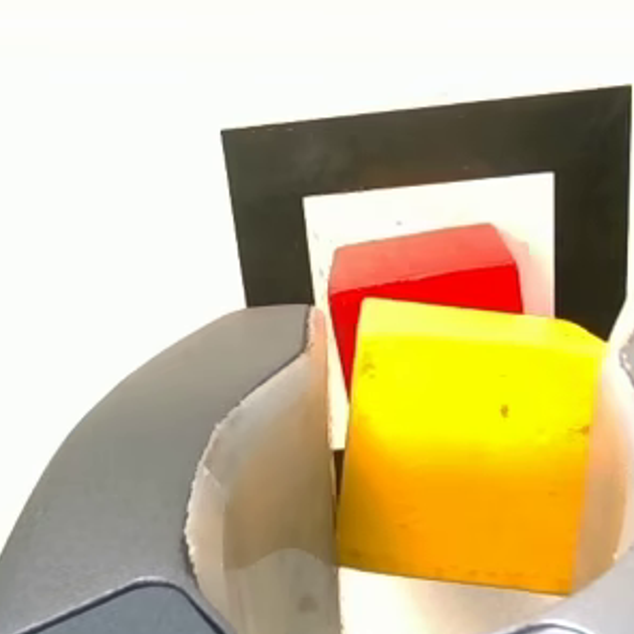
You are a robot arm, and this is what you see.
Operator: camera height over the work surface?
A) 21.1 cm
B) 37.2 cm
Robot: A
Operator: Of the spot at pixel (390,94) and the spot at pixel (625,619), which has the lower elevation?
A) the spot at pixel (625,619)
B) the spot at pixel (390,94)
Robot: B
